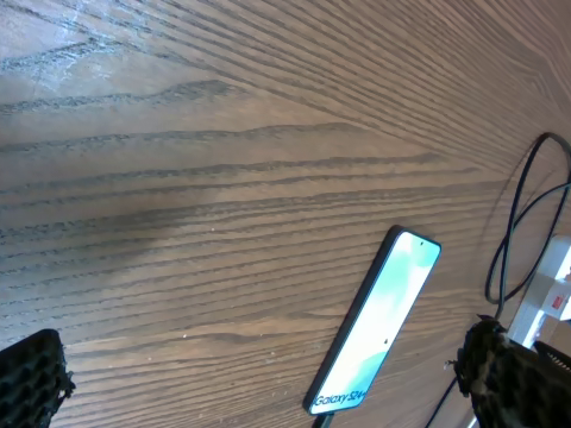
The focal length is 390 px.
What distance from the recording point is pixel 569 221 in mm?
583

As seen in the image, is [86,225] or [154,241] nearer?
[86,225]

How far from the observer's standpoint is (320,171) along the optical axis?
0.21m

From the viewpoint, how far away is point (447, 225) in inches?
13.18

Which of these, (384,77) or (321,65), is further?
(384,77)

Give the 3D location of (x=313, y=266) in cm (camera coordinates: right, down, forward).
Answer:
(1.6, 3.2, 23.8)

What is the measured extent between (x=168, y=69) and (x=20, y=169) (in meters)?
0.06

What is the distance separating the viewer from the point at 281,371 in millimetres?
258

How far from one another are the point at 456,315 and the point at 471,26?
0.30 m

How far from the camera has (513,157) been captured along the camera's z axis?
37.0 centimetres

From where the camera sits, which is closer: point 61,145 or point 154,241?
point 61,145

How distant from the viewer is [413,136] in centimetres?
25.4

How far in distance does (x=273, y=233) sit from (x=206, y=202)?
47 mm

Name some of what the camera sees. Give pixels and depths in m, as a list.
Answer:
- phone (378,320): 0.301 m

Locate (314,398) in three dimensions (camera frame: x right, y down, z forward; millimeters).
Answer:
(21, 137, 287)

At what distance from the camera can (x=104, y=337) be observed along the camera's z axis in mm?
161

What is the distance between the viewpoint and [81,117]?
125 millimetres

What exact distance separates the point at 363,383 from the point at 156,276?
0.23 metres
